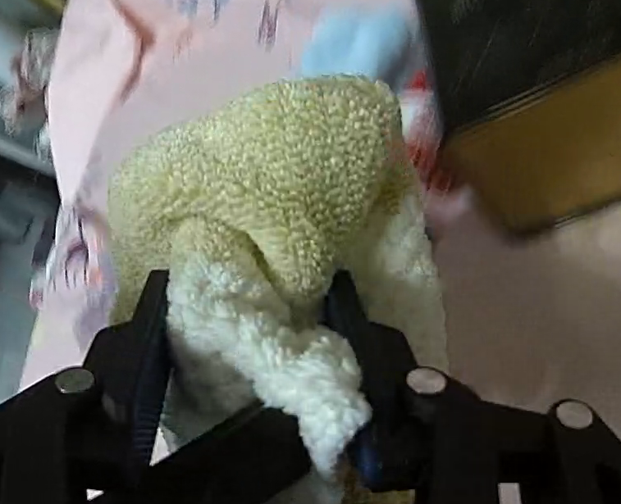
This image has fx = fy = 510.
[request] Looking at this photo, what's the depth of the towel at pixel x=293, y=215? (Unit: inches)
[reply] 4 in
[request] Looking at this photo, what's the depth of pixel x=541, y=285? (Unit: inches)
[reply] 9 in
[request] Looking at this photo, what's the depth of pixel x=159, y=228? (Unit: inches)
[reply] 4 in
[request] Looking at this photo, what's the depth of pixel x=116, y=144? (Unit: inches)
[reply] 25 in
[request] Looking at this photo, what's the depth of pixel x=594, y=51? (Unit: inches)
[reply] 6 in
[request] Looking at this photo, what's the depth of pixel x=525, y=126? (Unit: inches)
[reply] 7 in
